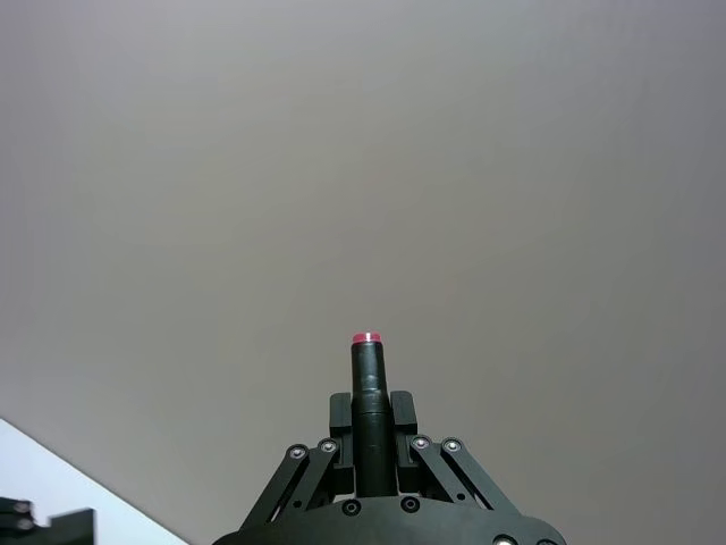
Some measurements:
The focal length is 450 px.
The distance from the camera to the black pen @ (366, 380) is 6.1 in.
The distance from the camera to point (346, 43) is 13.0 in.
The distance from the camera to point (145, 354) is 18.0 in.
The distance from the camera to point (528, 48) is 10.7 in.
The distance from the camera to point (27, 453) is 20.4 in.
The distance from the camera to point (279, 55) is 14.2 in.
